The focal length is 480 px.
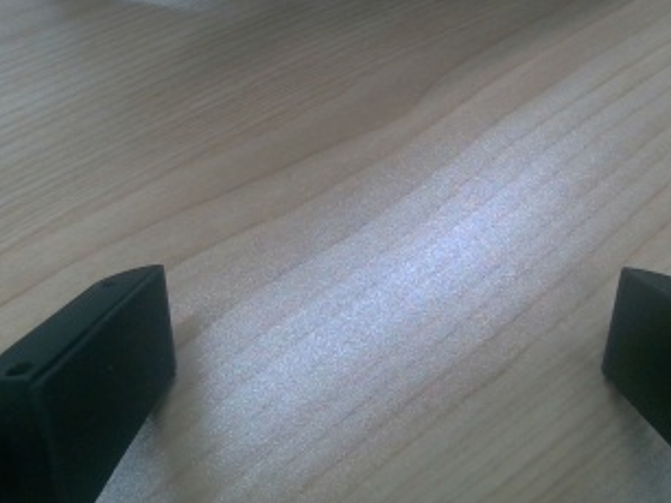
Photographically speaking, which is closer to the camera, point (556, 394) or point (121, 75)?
point (556, 394)

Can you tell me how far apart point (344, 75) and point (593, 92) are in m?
0.091

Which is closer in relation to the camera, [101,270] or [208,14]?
[101,270]

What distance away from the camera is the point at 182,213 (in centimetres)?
14.7

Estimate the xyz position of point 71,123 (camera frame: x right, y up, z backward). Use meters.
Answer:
(-0.091, 0.044, -0.165)

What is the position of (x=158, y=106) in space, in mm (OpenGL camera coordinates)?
(-62, 51, -169)

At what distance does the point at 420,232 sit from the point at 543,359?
0.160 ft

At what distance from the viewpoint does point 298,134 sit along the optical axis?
0.531 feet

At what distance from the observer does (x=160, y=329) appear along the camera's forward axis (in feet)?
0.298

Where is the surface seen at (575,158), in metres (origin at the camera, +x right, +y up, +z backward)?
(0.080, 0.031, -0.155)

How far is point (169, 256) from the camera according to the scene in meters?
0.140

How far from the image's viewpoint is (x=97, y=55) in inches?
7.16

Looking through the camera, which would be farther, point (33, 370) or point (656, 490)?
point (656, 490)

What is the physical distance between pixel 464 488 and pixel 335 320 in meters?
0.051

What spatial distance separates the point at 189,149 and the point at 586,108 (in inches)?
5.48

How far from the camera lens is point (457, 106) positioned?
16.8 cm

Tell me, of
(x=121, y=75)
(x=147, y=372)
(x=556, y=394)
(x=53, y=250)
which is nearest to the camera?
(x=147, y=372)

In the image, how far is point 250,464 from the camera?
11.2cm

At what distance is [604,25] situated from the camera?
0.188 meters

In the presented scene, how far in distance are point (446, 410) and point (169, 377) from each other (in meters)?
0.066

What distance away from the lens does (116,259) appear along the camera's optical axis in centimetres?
14.0

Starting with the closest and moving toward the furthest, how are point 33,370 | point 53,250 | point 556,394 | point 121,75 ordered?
1. point 33,370
2. point 556,394
3. point 53,250
4. point 121,75
